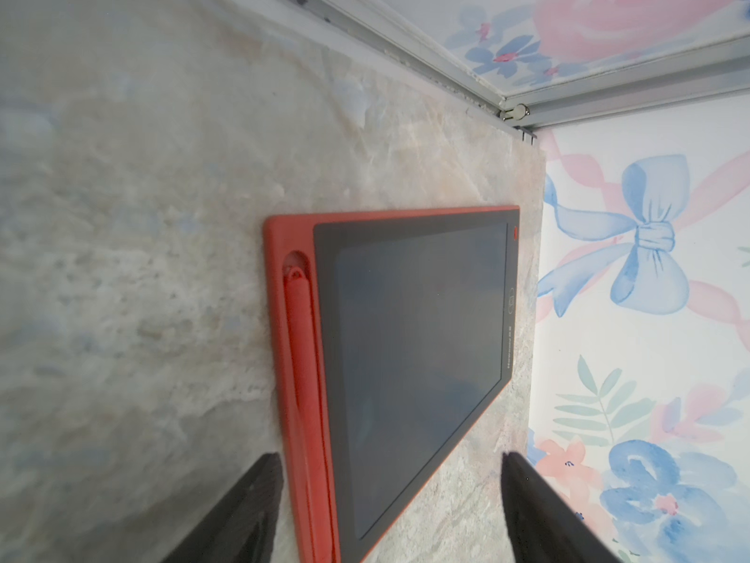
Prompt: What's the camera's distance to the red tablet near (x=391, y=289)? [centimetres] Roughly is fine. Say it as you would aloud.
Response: fourteen centimetres

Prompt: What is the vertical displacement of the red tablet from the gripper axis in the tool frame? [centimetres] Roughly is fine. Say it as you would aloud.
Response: two centimetres up

